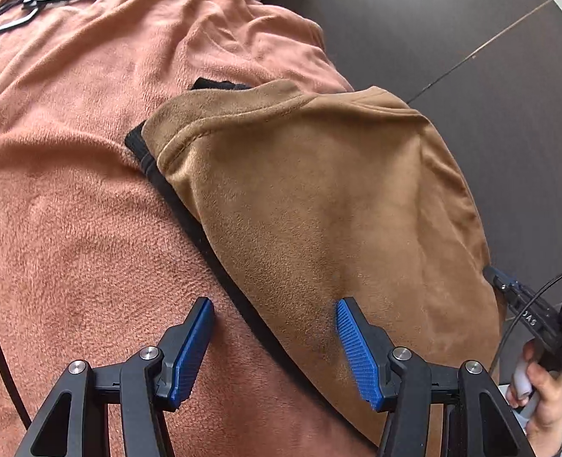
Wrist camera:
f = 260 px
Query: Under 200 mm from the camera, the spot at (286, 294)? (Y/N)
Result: Y
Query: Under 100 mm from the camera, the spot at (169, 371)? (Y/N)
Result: Y
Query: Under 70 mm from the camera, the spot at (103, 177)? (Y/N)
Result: N
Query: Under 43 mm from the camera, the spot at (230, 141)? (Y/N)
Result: N
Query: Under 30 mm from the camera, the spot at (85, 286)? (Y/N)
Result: N
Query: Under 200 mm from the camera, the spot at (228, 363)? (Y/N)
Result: Y
